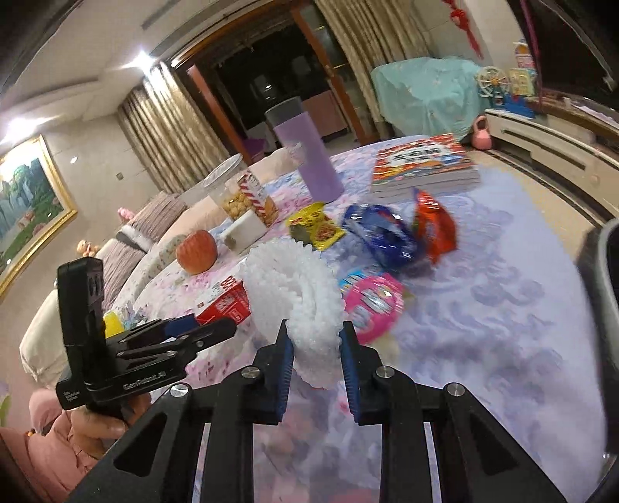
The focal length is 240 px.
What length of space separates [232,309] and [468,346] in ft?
0.604

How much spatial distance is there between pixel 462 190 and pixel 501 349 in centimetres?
22.9

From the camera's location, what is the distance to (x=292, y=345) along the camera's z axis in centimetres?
9.7

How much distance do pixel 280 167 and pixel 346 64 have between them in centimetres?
154.9

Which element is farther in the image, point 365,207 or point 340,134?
point 340,134

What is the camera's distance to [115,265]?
1.478m

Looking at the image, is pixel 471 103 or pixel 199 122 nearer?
pixel 471 103

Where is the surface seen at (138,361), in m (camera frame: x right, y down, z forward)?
(-0.114, 0.062, 0.115)

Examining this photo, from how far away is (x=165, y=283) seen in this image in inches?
20.24

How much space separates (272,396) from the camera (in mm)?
68

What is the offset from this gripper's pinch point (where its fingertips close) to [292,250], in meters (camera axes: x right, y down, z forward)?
(-0.013, -0.045, -0.003)

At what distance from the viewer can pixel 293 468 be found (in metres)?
0.123

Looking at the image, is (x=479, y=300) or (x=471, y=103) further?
(x=471, y=103)

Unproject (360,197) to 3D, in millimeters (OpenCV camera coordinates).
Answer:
(76, -113, 374)

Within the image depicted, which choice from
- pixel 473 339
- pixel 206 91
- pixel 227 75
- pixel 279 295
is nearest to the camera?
pixel 279 295

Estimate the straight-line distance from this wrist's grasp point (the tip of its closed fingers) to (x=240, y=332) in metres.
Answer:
0.161

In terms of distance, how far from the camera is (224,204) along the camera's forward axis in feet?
1.430

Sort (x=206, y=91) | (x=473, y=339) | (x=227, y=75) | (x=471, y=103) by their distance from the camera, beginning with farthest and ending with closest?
(x=227, y=75), (x=206, y=91), (x=471, y=103), (x=473, y=339)

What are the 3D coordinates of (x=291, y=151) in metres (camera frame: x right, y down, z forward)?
(-0.038, -0.193, 0.366)

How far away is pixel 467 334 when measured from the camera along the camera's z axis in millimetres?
140

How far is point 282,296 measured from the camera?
0.368ft

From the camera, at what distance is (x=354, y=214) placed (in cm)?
24.2

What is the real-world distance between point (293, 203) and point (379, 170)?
0.657 feet

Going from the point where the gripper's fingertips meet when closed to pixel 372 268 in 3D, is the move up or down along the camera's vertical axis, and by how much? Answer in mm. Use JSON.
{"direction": "up", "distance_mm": 34}

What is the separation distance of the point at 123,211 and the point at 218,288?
265.1 centimetres

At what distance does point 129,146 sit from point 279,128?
3156 mm

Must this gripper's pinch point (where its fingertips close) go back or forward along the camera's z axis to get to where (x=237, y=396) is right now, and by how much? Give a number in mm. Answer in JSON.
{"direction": "back", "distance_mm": 65}
